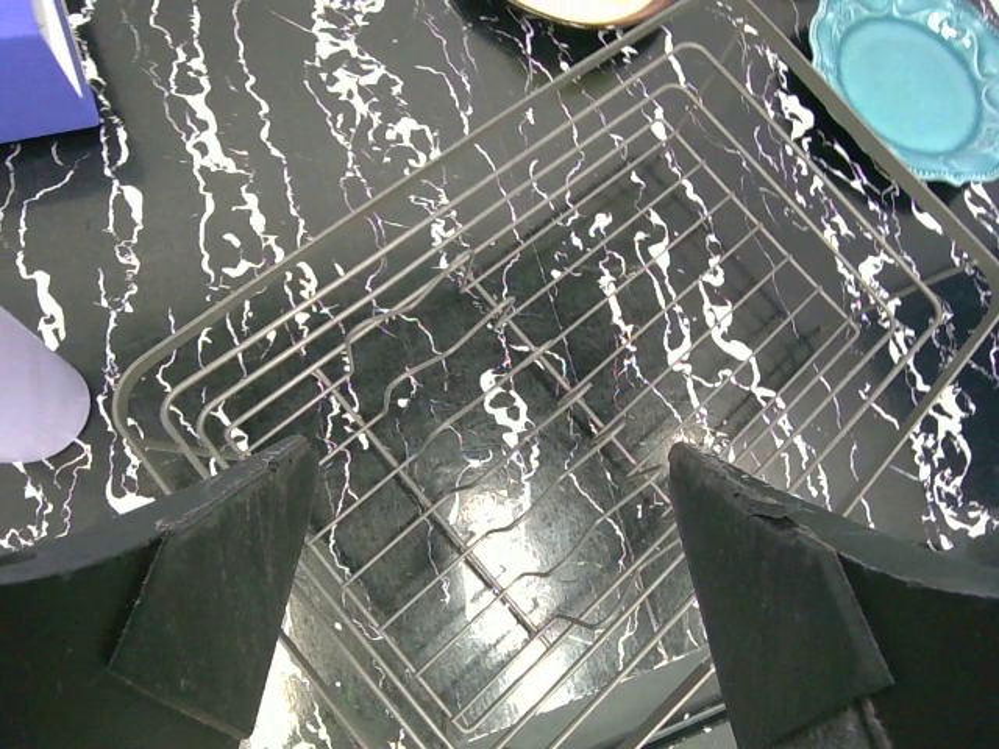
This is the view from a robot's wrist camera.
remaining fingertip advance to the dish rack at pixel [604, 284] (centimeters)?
24.0
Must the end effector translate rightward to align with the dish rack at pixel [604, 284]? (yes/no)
Yes.
